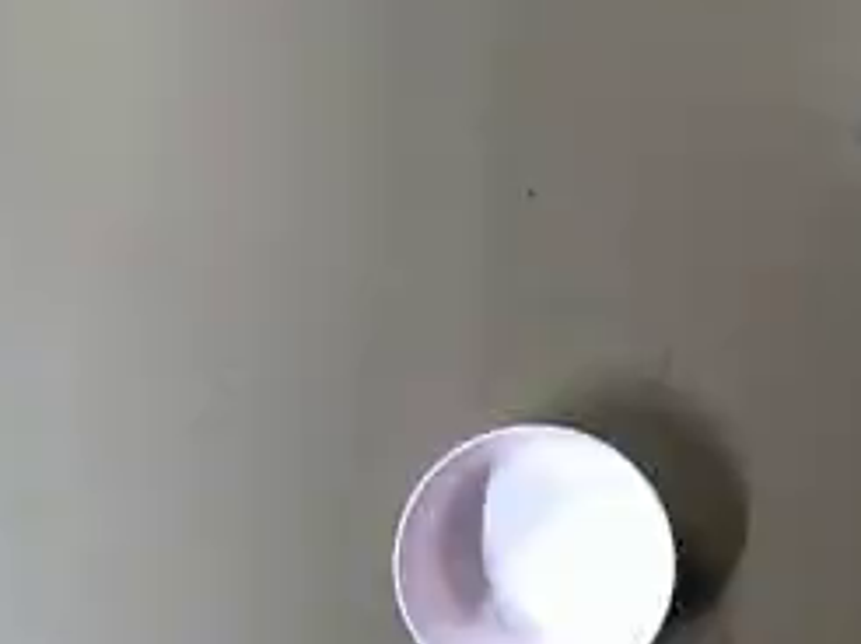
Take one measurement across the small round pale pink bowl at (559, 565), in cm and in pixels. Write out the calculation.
Real size: about 12.1 cm
Edges: (393, 565), (673, 565)
Apparent size = 673 - 393 = 280 px
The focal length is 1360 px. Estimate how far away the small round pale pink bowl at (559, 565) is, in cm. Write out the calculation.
Depth = focal length * real size / apparent size = 1360 * 12.1 / 280 = 58.8 cm
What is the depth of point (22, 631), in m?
0.618
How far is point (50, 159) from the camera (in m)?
0.599
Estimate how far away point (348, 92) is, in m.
0.596
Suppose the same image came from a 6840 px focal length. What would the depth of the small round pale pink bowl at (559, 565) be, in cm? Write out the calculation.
Depth = focal length * real size / apparent size = 6840 * 12.1 / 280 = 295.6 cm
